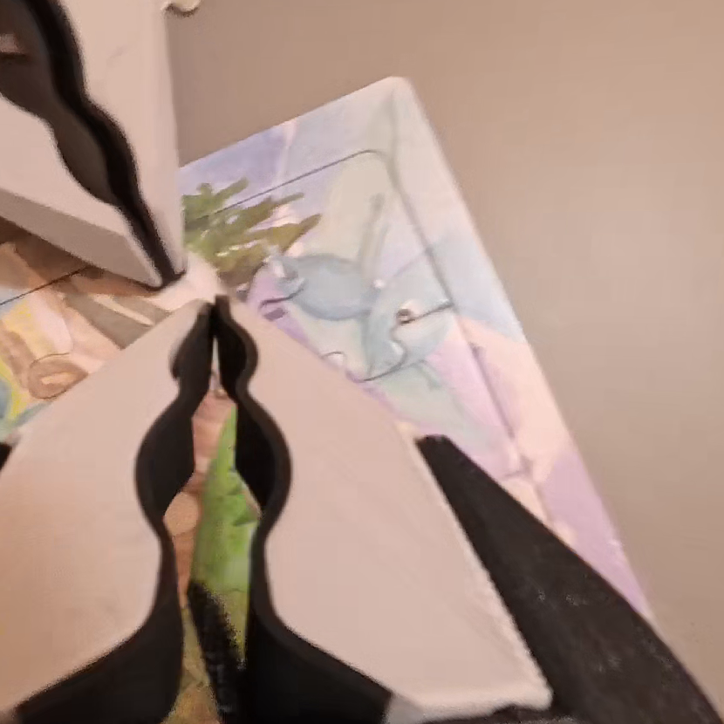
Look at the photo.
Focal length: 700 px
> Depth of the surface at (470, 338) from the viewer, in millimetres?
188 millimetres.
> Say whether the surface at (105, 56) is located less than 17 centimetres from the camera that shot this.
Yep.
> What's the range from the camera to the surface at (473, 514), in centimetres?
8.8 centimetres.
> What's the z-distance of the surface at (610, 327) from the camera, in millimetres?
193 millimetres.
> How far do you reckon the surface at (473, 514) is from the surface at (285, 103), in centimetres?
13.6 centimetres.
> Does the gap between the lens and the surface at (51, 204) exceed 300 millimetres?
Nope.
